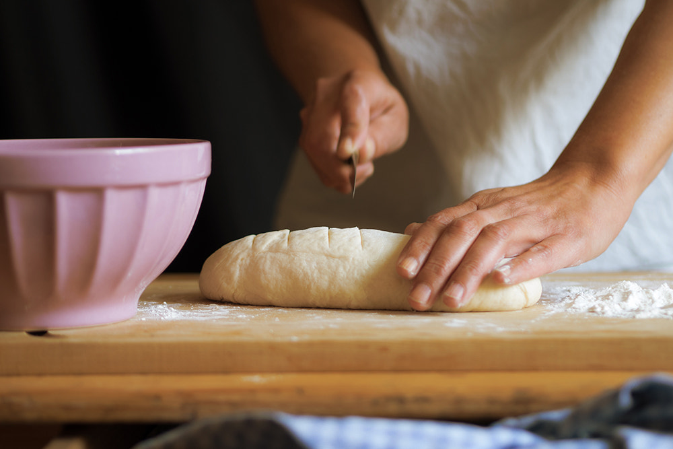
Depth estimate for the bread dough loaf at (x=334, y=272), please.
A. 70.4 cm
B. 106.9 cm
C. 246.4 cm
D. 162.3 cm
A. 70.4 cm
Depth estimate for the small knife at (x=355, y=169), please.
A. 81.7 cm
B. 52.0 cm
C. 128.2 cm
A. 81.7 cm
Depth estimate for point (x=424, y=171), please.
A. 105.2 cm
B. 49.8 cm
A. 105.2 cm
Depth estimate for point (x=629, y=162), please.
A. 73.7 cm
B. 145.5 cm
A. 73.7 cm
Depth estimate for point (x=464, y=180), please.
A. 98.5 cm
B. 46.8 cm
A. 98.5 cm
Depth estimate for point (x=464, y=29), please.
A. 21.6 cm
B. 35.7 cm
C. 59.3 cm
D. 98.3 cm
D. 98.3 cm
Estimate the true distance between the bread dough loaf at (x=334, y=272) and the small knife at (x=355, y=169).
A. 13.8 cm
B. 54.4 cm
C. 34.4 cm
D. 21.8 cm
A. 13.8 cm
